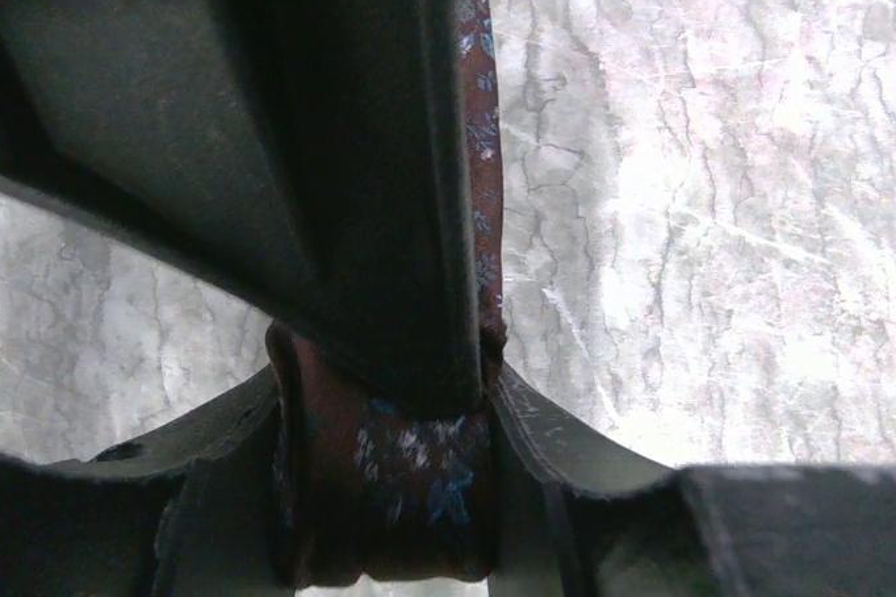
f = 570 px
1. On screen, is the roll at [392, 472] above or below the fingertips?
below
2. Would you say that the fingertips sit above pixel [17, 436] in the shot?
yes
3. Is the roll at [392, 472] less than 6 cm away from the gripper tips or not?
yes
